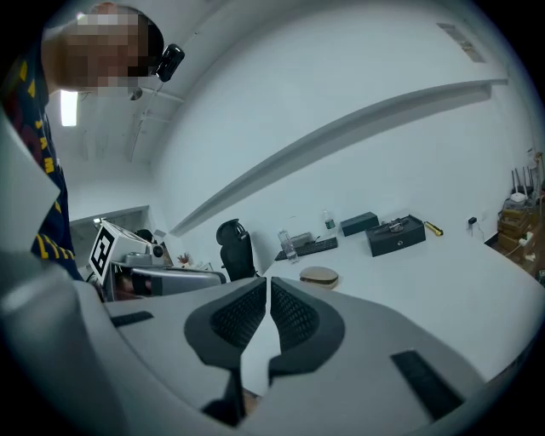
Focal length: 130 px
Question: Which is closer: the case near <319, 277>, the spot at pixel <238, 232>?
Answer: The case near <319, 277>

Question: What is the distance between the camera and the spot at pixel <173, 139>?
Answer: Around 57.2 in

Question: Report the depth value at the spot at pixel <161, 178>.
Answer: Around 70.8 in

